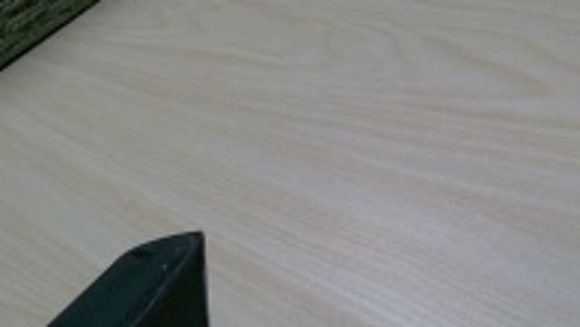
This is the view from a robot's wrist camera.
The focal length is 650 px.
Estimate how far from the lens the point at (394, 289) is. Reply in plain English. It's 17.9 centimeters away.
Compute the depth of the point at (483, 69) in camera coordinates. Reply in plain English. It's roughly 23.7 centimeters from the lens.
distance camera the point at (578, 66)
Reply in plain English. It's 21.7 centimeters away.
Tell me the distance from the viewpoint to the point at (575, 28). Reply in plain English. Looks like 23.4 centimeters.
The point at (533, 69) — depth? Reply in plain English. Estimated at 22.5 centimeters.
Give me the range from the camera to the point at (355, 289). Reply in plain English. Depth: 18.5 centimeters.
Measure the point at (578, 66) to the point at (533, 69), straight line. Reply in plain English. Approximately 1.5 centimeters.
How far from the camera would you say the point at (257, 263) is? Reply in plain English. The depth is 21.0 centimeters.
